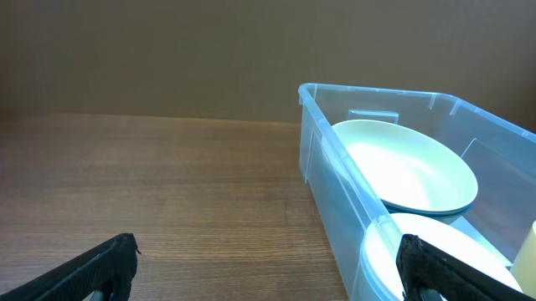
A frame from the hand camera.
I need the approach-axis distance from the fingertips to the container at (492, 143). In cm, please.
around 27.5 centimeters

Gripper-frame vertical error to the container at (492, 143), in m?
0.085 meters down

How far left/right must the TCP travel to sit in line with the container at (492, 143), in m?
0.314 meters to the right

